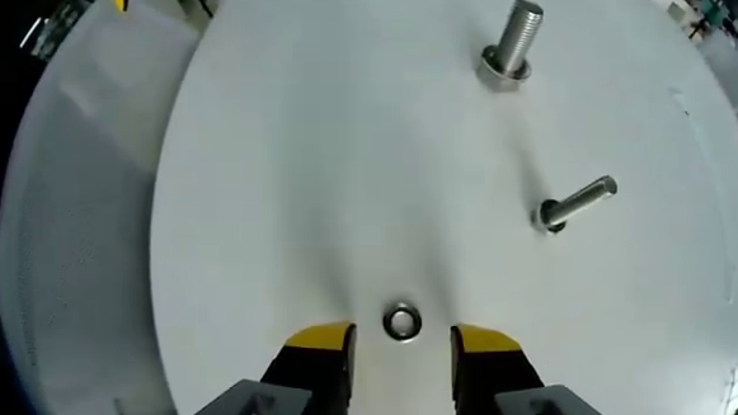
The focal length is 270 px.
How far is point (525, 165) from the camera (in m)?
0.149
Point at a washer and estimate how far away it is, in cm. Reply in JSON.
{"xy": [403, 320], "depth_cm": 12.7}
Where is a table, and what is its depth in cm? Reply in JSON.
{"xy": [295, 154], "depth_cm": 15.4}
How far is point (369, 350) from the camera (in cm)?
12.3
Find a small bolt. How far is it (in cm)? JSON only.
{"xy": [574, 202], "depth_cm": 10.8}
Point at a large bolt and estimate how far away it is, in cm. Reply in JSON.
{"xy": [512, 38], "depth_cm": 12.4}
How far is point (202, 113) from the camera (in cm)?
16.8
